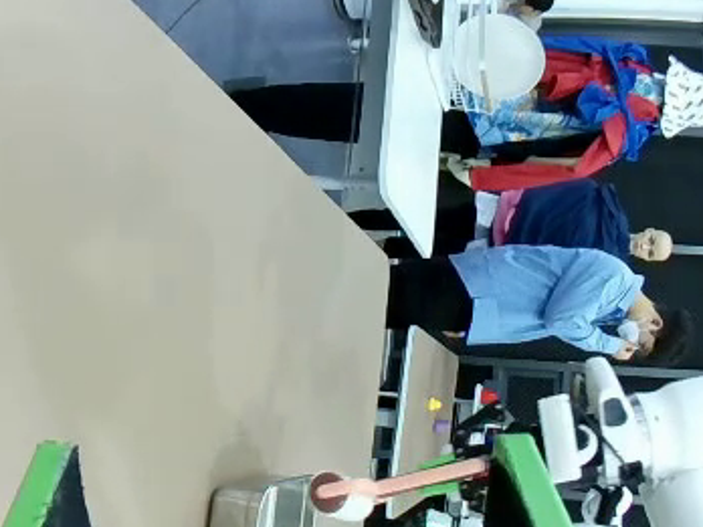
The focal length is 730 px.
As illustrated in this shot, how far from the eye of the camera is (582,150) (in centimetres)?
203.2

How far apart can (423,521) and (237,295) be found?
7.175 ft

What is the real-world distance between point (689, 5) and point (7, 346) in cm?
479.0

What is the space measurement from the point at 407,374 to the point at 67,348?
1.77 meters

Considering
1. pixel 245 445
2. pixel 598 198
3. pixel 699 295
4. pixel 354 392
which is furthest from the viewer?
pixel 699 295

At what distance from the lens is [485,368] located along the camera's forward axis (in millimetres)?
4766

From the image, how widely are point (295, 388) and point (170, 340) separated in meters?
0.33

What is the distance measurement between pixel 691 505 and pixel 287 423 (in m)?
0.47

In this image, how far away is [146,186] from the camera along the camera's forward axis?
532mm

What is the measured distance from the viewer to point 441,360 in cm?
265.3

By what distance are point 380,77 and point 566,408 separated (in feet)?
2.94

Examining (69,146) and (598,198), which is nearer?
(69,146)

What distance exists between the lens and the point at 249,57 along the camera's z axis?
2661 mm

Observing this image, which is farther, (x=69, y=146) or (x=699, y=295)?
(x=699, y=295)

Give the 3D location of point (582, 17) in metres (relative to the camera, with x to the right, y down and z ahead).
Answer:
(1.536, -1.590, 4.464)

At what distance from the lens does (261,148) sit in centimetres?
74.7

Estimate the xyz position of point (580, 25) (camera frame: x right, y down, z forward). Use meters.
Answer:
(1.531, -1.548, 4.506)

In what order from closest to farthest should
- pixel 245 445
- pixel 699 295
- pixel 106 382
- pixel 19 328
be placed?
pixel 19 328, pixel 106 382, pixel 245 445, pixel 699 295

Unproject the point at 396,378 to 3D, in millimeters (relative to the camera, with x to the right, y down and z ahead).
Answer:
(147, 364, 2308)

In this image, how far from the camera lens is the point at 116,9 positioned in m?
0.47

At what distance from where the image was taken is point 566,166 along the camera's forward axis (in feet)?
6.77

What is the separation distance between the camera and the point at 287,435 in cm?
85.9

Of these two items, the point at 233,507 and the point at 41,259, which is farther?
the point at 233,507
